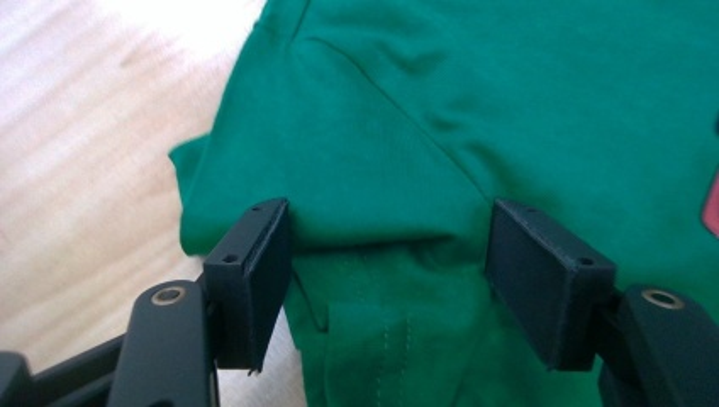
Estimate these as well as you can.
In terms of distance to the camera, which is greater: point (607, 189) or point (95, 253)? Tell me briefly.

That's point (95, 253).

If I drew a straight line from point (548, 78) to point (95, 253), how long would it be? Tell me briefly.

Roughly 7.6 inches.

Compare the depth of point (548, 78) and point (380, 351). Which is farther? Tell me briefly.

My answer is point (548, 78).

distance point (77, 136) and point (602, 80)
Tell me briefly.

I get 8.6 inches.

